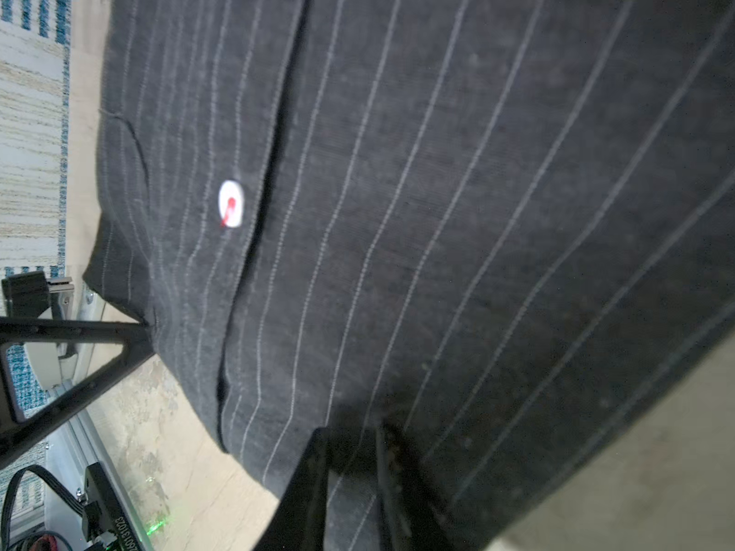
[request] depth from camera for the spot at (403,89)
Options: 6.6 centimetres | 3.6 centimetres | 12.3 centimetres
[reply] 6.6 centimetres
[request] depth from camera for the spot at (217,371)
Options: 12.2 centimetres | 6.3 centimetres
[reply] 12.2 centimetres
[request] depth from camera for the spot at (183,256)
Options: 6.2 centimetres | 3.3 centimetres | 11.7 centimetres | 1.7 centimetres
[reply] 11.7 centimetres
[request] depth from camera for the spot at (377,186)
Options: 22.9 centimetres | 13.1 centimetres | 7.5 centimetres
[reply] 7.5 centimetres
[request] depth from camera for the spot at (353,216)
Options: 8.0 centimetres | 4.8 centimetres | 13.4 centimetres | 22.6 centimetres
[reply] 8.0 centimetres
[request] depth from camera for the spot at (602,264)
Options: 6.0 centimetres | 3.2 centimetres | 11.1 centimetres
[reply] 6.0 centimetres
